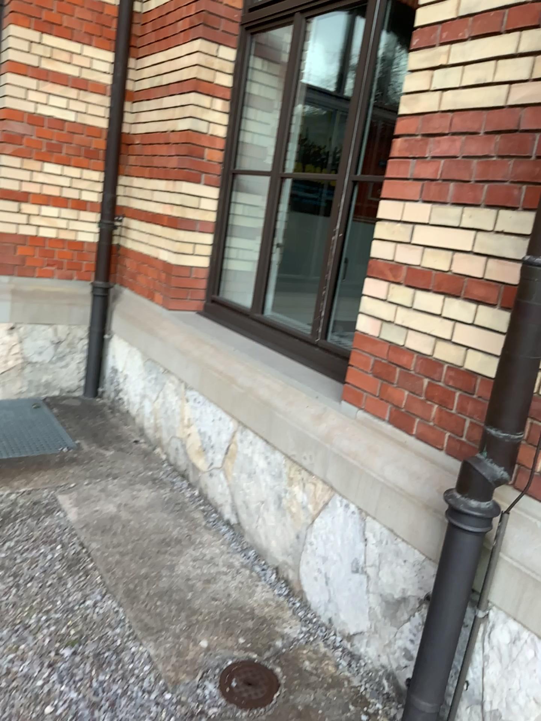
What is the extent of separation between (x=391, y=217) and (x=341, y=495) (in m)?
1.05

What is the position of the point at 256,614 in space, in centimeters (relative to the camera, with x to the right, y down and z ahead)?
(-5, 100, 230)

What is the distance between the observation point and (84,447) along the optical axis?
355 centimetres

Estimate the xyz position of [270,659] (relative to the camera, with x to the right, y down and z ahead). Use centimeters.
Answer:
(0, 107, 209)

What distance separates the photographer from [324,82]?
3771mm

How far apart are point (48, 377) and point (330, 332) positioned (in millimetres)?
2334

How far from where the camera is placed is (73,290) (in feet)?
14.0

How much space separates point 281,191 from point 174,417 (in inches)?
55.9

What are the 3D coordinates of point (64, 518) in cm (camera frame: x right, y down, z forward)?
(-95, 77, 279)

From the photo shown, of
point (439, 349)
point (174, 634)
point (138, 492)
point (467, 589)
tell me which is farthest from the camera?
point (138, 492)

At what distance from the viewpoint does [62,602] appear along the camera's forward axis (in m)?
2.23

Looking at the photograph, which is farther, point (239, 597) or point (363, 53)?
point (363, 53)

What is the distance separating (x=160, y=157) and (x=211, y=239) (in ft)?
2.38

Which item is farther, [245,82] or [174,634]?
[245,82]

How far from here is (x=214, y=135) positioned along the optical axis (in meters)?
3.54

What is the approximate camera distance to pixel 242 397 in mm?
2869

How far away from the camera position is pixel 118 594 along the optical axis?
7.56 feet

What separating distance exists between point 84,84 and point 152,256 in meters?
1.22

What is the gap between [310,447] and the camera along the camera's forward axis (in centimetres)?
241

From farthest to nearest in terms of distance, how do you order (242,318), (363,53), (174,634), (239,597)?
(242,318) > (363,53) > (239,597) > (174,634)

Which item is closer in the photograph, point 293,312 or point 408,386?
point 408,386

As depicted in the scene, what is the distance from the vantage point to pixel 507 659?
5.43 ft

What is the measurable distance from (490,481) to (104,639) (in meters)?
1.41
